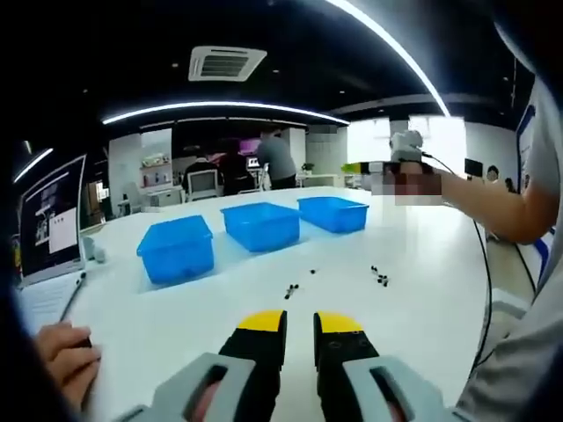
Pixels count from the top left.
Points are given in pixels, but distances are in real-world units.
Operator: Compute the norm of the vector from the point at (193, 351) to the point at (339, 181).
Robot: Approx. 452.9 cm
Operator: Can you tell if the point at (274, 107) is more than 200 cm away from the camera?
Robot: Yes
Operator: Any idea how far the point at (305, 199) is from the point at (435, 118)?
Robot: Approx. 481.1 cm
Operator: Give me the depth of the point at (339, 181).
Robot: Approx. 431.3 cm
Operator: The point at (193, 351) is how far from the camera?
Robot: Approx. 11.7 cm
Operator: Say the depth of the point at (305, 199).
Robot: Approx. 51.9 cm
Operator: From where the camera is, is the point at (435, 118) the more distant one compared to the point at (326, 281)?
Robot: Yes
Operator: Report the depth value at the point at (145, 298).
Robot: Approx. 17.1 cm
